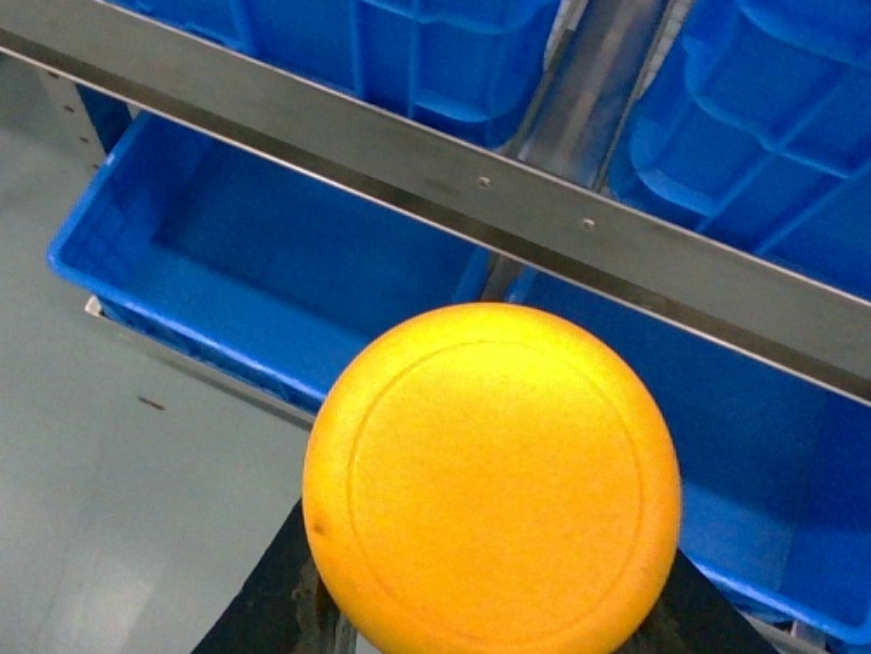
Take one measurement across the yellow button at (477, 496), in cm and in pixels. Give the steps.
Real size ≈ 3.7 cm
Endpoints: (303, 496), (680, 496)
Apparent size = 680 - 303 = 377 px
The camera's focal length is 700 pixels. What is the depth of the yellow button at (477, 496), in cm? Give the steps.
Depth = focal length * real size / apparent size = 700 * 3.7 / 377 = 6.9 cm
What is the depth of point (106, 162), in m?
0.76
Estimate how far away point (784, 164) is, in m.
0.27
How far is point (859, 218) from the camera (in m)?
0.28
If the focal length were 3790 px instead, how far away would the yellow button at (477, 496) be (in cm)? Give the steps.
Depth = focal length * real size / apparent size = 3790 * 3.7 / 377 = 37.2 cm
